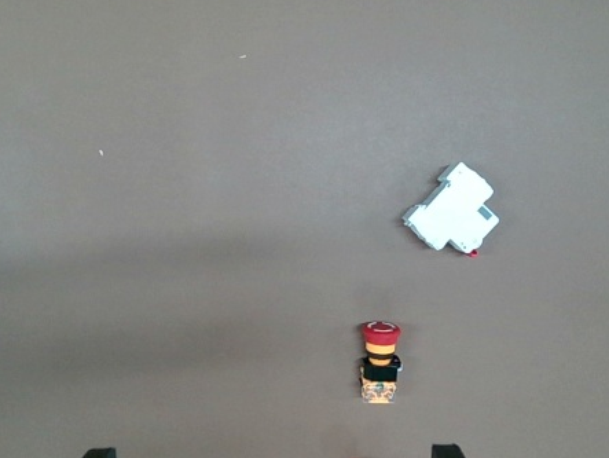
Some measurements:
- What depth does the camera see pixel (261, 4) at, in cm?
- It's about 52.1 centimetres away.
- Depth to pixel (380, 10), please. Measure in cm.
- The depth is 52.2 centimetres.
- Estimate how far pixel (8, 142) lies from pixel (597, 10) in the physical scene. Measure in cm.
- Somewhere around 58.8 centimetres.
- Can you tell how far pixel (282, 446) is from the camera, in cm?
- Around 54.9 centimetres.
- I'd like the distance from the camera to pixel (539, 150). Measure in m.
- About 0.530 metres.
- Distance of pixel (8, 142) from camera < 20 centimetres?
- Nope
